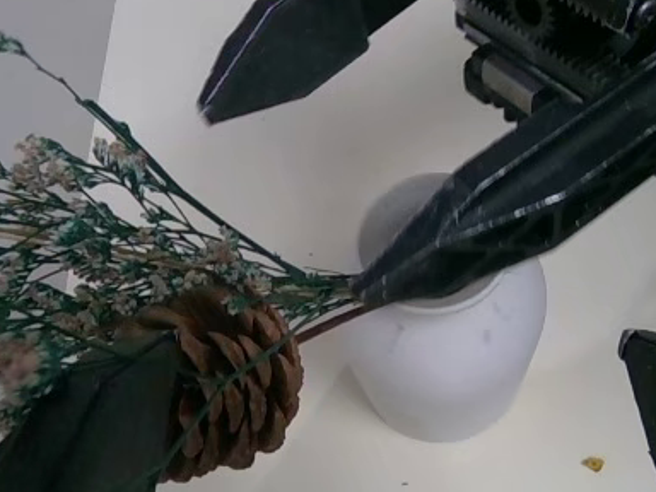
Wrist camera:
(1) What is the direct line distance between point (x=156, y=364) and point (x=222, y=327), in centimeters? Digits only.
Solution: 3.1
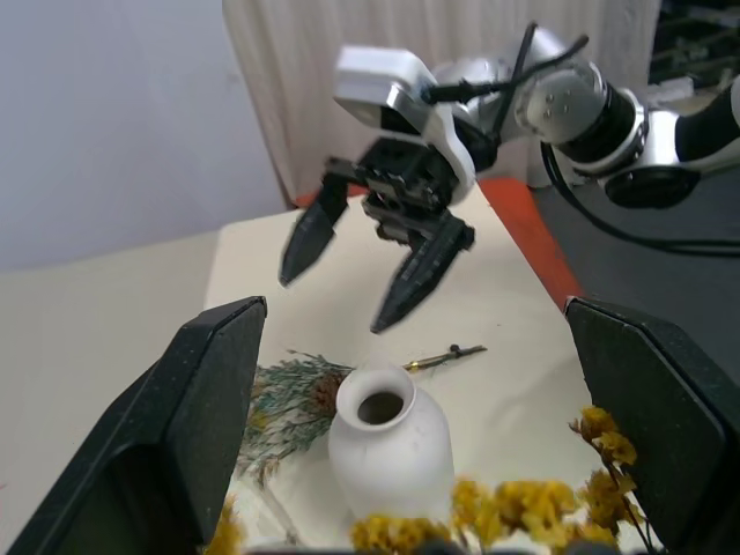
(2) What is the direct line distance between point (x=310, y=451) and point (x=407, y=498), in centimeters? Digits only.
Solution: 14.1
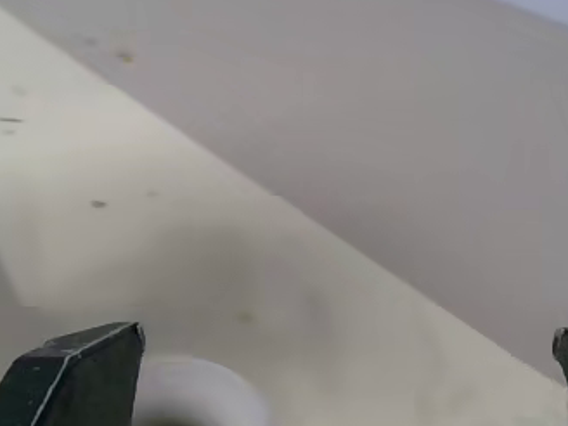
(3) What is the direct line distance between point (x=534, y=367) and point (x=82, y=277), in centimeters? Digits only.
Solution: 24.2
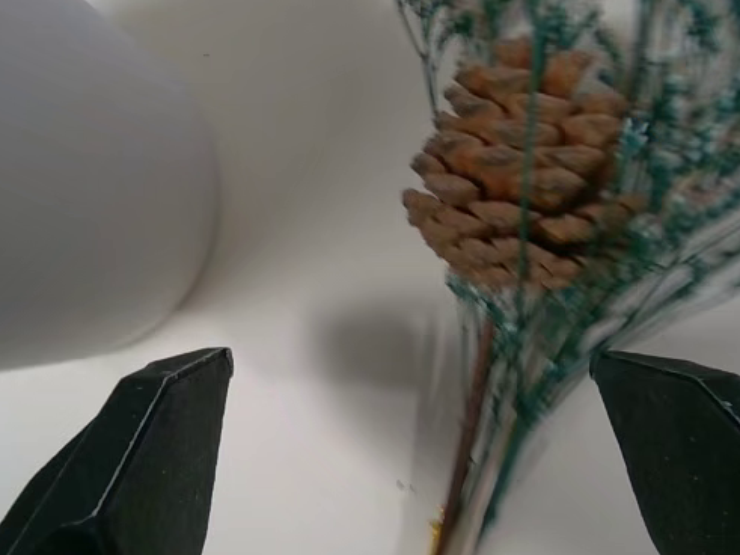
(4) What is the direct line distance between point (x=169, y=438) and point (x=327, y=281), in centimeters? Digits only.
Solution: 6.0
